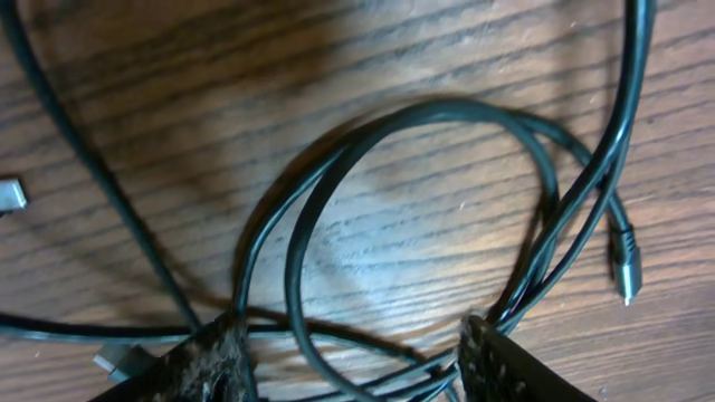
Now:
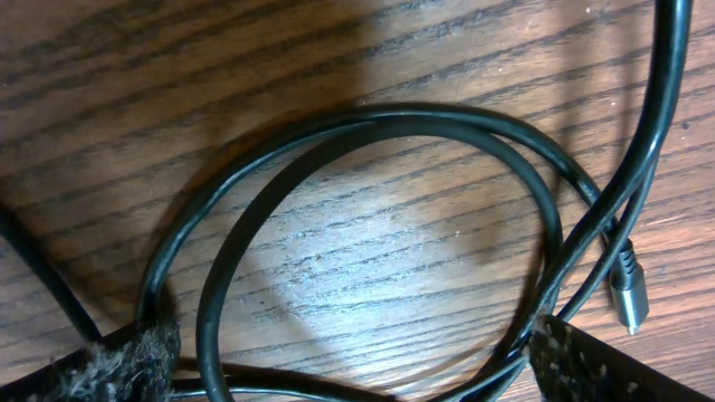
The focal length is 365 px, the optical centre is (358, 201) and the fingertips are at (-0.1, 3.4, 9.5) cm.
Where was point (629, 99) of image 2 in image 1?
[606, 97]
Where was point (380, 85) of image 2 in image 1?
[405, 80]
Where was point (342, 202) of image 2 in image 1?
[369, 176]
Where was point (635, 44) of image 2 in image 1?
[610, 52]
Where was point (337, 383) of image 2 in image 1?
[367, 334]
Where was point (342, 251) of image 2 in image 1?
[366, 218]
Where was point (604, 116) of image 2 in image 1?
[585, 110]
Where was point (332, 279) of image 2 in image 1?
[356, 242]
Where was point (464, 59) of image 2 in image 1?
[472, 61]
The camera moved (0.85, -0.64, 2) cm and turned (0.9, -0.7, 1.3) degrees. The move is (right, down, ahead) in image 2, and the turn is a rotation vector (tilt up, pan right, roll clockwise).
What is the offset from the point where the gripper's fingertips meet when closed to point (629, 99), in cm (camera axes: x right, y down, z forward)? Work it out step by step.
Same point in image 1: (606, 97)
Lens distortion: small
With the camera's turn undone = (606, 97) rotated by (-0.9, 0.7, -1.3) degrees = (609, 97)
Disparity in x = 609 - 629 = -20 px
Pixels from centre = 609 - 358 = 251 px
Depth = (focal length × move right - pixels from centre × move ahead) / disparity = (365 × 0.85 - 251 × 2) / (-20) = (310.25 - 502) / (-20) = -191.75 / (-20) = 9.6 cm
Right of the camera = (x - centre x) × depth / focal length = (629 - 358) × 9.6 / 365 = 7.1 cm
Down from the camera = (y - centre y) × depth / focal length = (99 - 201) × 9.6 / 365 = -2.7 cm
Offset = (right, down, depth) - fingertips = (7.1, -2.7, 9.6) - (-0.1, 3.4, 9.5) = (7.2, -6.1, 0.1) cm
Would the fingertips close on that exact spot? no
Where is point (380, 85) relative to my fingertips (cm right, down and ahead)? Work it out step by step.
Same point in image 1: (405, 80)
Lens distortion: small
With the camera's turn undone = (405, 80) rotated by (-0.9, 0.7, -1.3) degrees = (407, 85)
Disparity in x = 407 - 380 = 27 px
Pixels from centre = 407 - 358 = 49 px
Depth = (focal length × move right - pixels from centre × move ahead) / disparity = (365 × 0.85 - 49 × 2) / 27 = (310.25 - 98) / 27 = 212.25 / 27 = 7.9 cm
Right of the camera = (x - centre x) × depth / focal length = (380 - 358) × 7.9 / 365 = 0.5 cm
Down from the camera = (y - centre y) × depth / focal length = (85 - 201) × 7.9 / 365 = -2.5 cm
Offset = (right, down, depth) - fingertips = (0.5, -2.5, 7.9) - (-0.1, 3.4, 9.5) = (0.6, -5.9, -1.6) cm
Would the fingertips close on that exact spot? no
